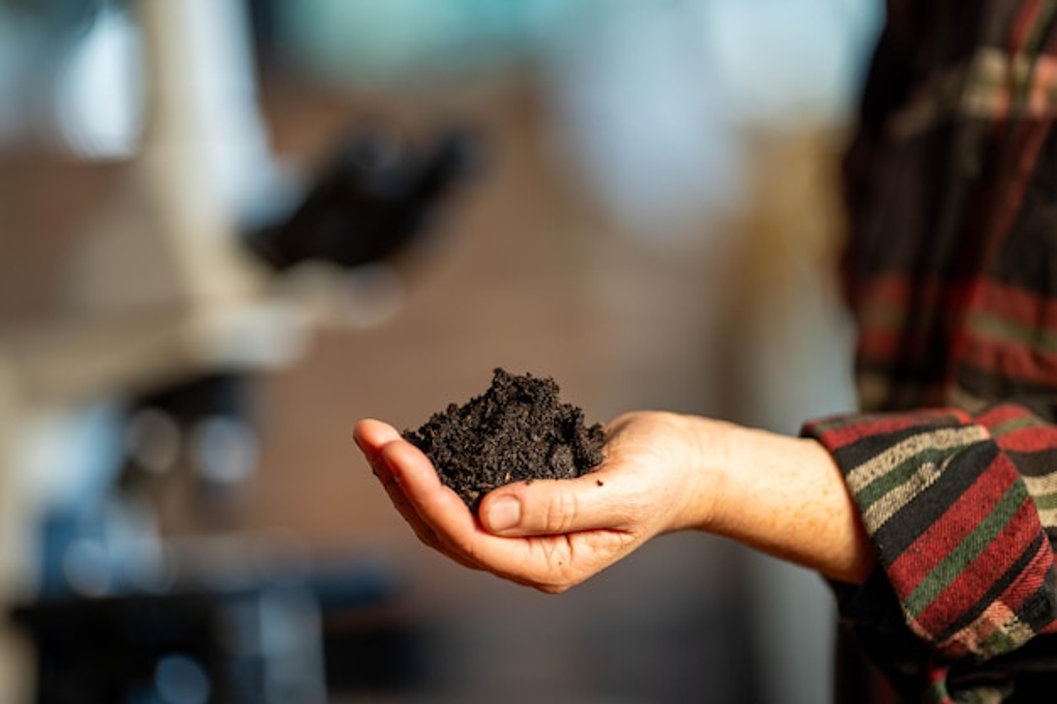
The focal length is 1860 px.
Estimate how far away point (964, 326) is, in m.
1.101
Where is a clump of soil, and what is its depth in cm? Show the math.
Pixel: (509, 438)
Endpoints: (404, 438), (600, 427)
Apparent size = √((600 - 404)² + (438 - 427)²) = 196 px
Real size ≈ 9.3 cm
Depth = focal length × real size / apparent size = 1860 × 9.3 / 196 = 88.3 cm
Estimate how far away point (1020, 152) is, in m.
1.094
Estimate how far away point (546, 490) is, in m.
0.846
